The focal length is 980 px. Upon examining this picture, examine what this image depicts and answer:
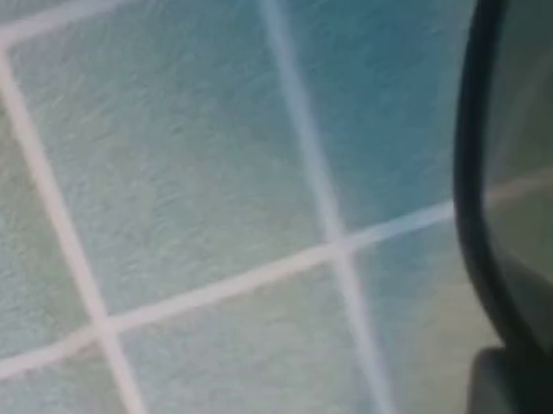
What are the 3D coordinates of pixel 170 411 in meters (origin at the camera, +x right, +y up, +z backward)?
(-0.018, -0.036, -0.168)

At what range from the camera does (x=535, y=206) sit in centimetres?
16.6

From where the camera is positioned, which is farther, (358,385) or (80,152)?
(358,385)

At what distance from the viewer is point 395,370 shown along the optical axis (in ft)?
0.56

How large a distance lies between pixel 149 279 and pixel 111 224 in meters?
0.01

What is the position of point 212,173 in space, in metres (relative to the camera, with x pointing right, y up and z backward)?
(-0.010, 0.005, -0.155)

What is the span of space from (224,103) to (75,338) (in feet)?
0.15

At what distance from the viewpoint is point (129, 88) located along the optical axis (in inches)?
5.86

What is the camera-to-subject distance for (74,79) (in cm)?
14.7

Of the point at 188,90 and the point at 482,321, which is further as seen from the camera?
the point at 482,321

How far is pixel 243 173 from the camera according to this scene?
15.6cm

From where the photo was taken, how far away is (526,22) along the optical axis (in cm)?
15.6

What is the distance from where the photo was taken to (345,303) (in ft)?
0.55

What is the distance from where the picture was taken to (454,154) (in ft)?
0.53

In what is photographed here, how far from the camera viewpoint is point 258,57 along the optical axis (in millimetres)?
151

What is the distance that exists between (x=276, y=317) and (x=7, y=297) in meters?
0.04

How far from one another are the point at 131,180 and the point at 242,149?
0.02 metres

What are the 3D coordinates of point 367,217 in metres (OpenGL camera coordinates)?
(0.015, -0.002, -0.162)

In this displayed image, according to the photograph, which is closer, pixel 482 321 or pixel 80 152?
pixel 80 152

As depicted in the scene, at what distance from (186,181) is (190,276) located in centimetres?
1.6

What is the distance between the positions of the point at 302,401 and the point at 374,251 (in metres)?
0.03
